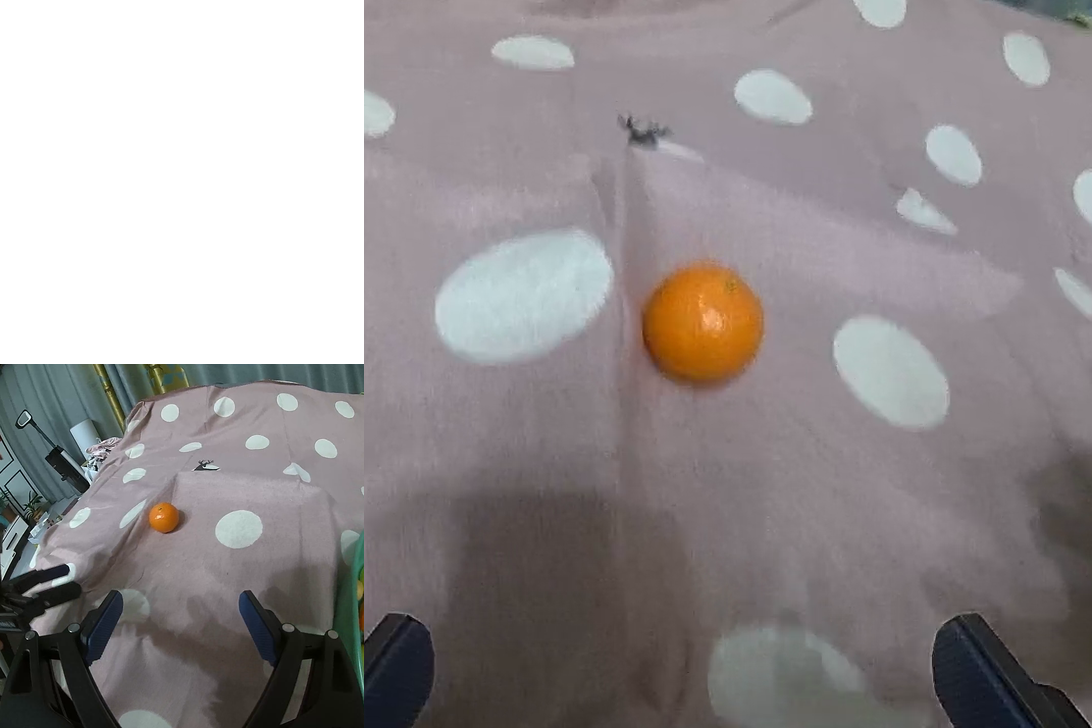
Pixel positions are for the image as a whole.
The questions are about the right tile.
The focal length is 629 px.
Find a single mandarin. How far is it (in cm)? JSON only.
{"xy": [702, 321], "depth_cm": 22.4}
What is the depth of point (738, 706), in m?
0.152
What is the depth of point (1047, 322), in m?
0.347
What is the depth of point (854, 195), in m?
0.417
